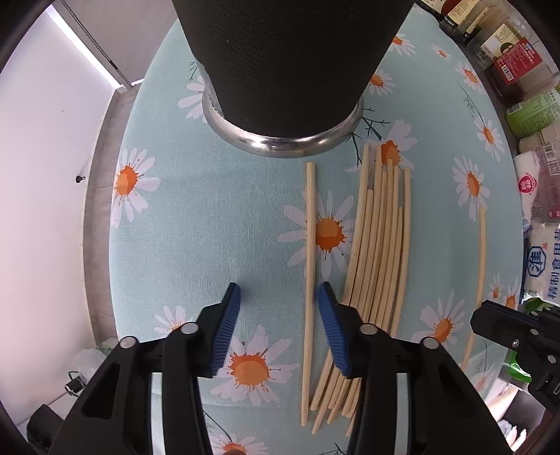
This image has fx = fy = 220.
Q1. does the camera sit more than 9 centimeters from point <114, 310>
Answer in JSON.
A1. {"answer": true}

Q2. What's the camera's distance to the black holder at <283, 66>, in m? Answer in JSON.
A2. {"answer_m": 0.06}

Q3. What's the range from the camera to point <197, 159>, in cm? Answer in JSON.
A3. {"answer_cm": 13}

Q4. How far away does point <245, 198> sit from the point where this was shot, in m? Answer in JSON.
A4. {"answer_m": 0.13}

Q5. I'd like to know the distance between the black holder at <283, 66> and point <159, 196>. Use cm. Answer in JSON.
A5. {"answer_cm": 11}

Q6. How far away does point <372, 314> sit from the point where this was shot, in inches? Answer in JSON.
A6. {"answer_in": 5}

